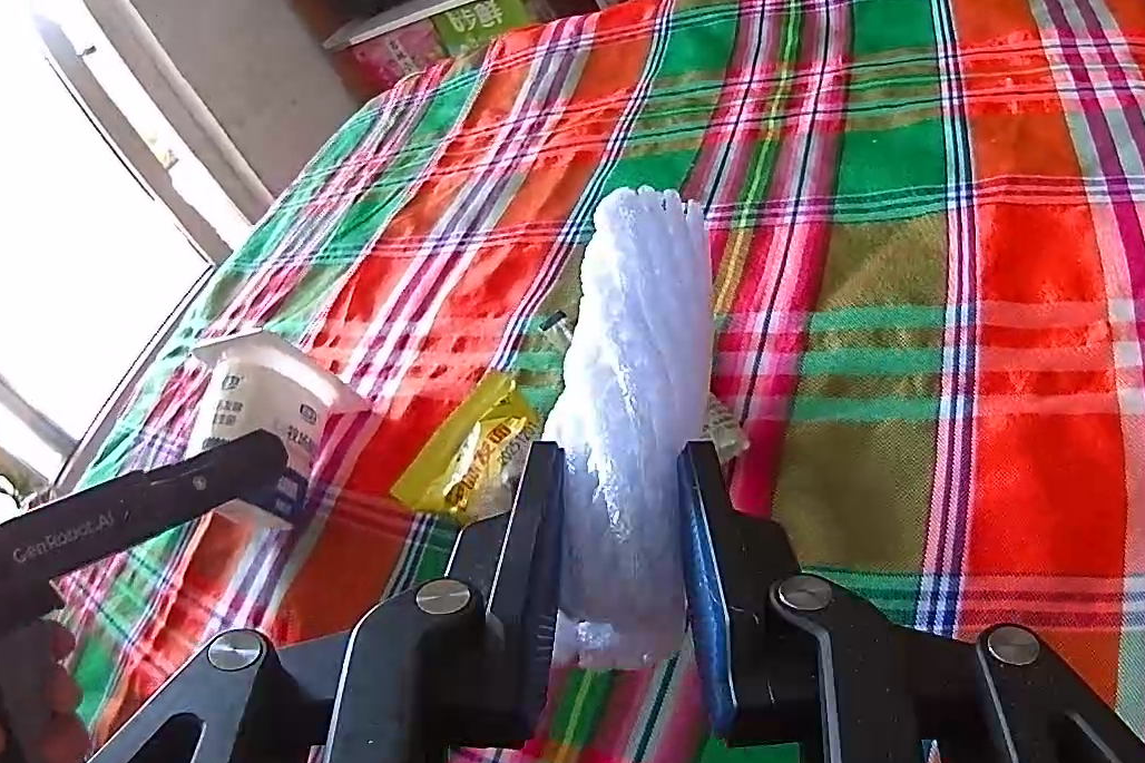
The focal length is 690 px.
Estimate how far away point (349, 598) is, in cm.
20.3
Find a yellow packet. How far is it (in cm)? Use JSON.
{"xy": [486, 438], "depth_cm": 19.1}
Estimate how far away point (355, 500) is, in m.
0.232
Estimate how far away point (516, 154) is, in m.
0.363
